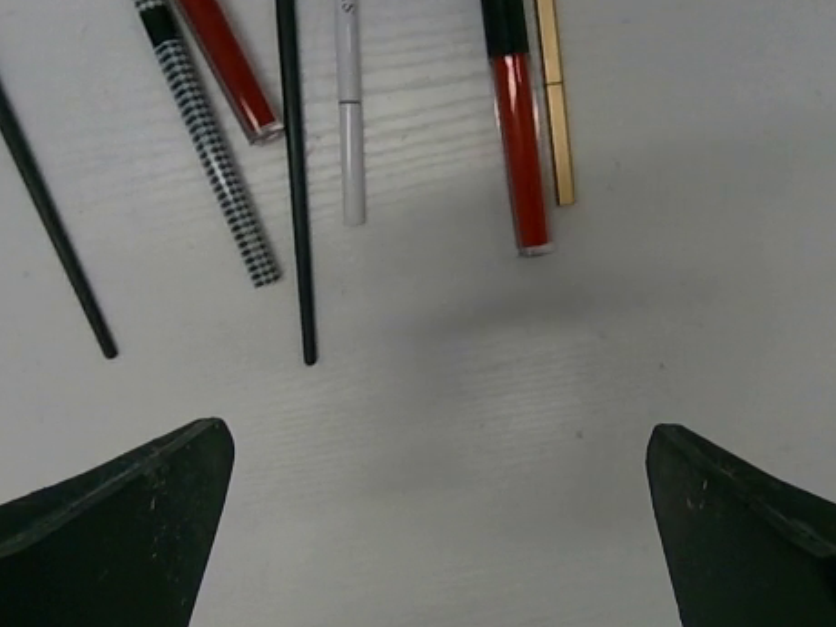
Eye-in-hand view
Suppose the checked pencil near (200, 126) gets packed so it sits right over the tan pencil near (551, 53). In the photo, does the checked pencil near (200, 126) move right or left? right
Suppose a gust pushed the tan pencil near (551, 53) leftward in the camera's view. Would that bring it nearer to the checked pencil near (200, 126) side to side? yes
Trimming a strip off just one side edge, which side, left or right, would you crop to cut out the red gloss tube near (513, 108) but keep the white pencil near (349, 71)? right
